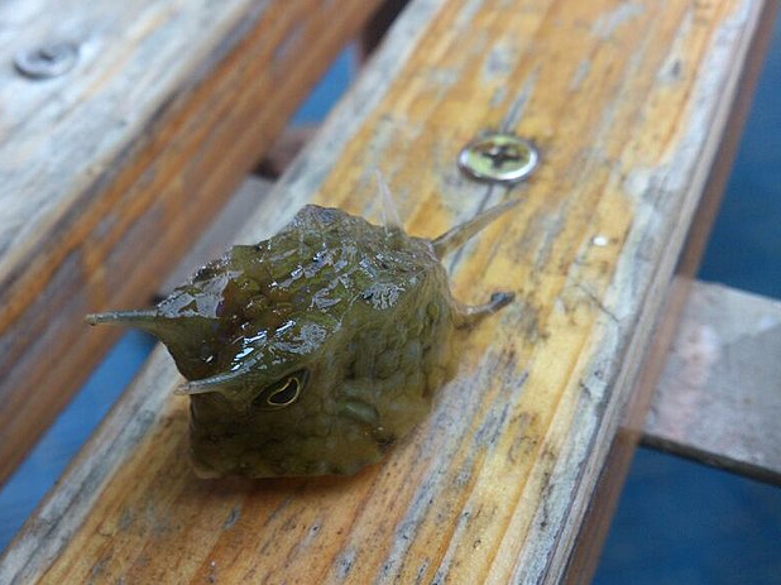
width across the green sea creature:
0.8 in
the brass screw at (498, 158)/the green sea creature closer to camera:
the green sea creature
